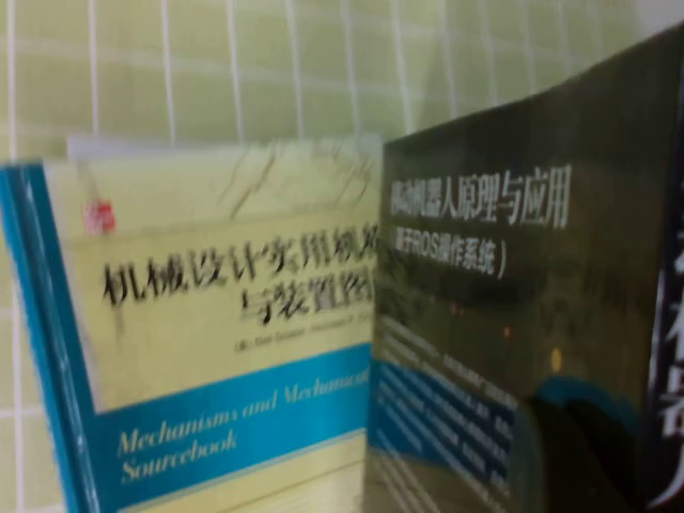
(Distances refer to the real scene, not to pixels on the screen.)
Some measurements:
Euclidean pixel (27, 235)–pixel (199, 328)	8.0 cm
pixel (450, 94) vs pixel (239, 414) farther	pixel (450, 94)
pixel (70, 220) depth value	27.0 cm
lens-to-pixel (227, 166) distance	30.1 cm
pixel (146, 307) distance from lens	27.7 cm
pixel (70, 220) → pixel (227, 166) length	7.3 cm
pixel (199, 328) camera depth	28.6 cm
